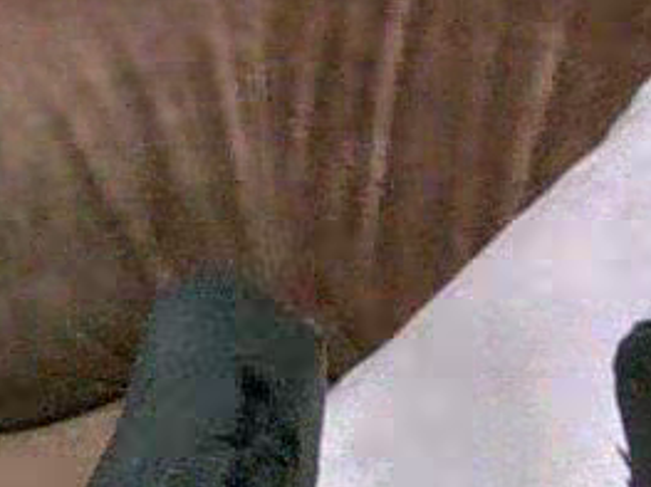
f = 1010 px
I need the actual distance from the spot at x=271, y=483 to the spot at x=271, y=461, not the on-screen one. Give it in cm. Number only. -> 0.2
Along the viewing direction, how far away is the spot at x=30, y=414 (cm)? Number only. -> 71.8
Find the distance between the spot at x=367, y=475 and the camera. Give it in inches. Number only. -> 16.3
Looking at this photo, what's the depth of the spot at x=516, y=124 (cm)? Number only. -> 57.7
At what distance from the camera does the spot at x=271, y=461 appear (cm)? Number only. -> 7.0
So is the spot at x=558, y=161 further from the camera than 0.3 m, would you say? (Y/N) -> Y.
